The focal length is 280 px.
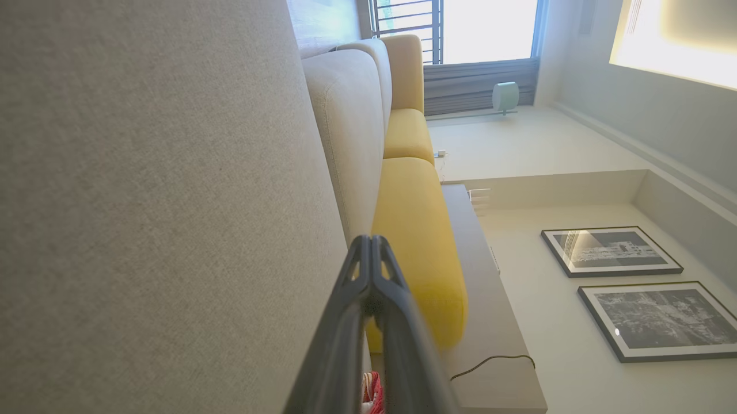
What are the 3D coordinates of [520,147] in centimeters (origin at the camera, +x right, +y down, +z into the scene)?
(132.3, -63.3, 244.2)

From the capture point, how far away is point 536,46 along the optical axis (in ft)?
10.932

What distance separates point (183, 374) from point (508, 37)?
14.360 feet

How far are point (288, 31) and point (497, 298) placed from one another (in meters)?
1.185

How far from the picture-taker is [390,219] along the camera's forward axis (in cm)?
119.1

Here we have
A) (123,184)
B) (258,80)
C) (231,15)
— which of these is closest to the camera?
(123,184)

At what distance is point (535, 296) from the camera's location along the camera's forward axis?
4.822 ft

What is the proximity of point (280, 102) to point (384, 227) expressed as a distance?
88.7 cm

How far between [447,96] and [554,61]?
126.0 cm

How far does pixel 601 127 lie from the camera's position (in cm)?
254.7

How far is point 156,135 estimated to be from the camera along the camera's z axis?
0.143 m

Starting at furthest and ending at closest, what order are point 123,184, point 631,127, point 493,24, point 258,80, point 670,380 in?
1. point 493,24
2. point 631,127
3. point 670,380
4. point 258,80
5. point 123,184

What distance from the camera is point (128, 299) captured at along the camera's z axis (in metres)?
0.128

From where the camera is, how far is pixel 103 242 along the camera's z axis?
118 mm

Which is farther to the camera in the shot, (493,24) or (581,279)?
(493,24)

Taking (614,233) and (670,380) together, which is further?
(614,233)

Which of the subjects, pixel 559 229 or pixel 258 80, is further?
pixel 559 229

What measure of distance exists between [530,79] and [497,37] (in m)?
0.663

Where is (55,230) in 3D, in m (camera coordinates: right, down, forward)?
(-0.120, 0.004, 0.101)

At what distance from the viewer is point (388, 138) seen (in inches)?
80.69

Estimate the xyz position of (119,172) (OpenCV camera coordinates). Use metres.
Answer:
(-0.114, -0.022, 0.125)

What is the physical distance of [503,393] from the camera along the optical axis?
0.862m

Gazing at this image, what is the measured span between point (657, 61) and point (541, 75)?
54.25 inches
